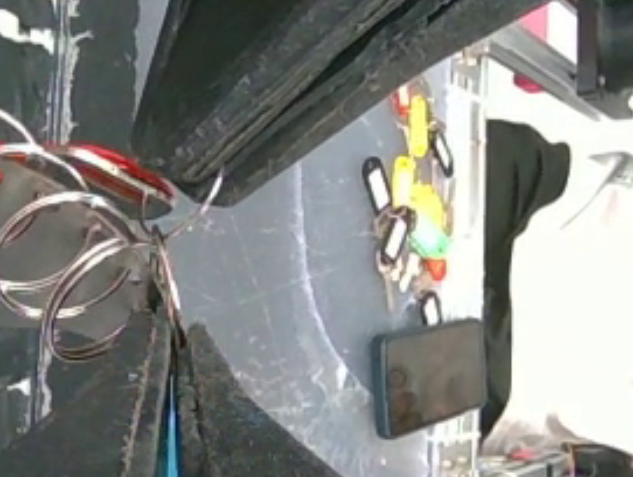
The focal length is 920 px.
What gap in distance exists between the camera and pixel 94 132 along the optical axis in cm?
44.7

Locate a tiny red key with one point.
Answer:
(113,167)

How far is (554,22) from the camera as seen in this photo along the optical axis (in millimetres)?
1006

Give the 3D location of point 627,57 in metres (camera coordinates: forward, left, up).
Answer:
(1.019, -0.323, 0.192)

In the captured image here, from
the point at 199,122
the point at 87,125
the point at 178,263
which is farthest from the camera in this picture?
the point at 178,263

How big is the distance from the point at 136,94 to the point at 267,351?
193 mm

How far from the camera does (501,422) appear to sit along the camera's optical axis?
3.342 ft

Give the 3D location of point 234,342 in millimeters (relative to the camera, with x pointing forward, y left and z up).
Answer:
(553, 50, -62)

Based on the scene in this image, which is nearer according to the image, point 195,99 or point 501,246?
point 195,99

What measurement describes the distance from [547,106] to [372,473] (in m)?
0.555

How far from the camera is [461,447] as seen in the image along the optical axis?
83.0 cm

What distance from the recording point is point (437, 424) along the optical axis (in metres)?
0.762

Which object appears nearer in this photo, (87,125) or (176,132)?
(176,132)

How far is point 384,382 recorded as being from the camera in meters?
0.694

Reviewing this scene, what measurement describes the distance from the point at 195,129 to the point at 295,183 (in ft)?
1.568

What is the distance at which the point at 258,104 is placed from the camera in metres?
0.130

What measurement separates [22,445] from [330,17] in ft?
0.223

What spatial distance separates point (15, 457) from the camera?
86mm
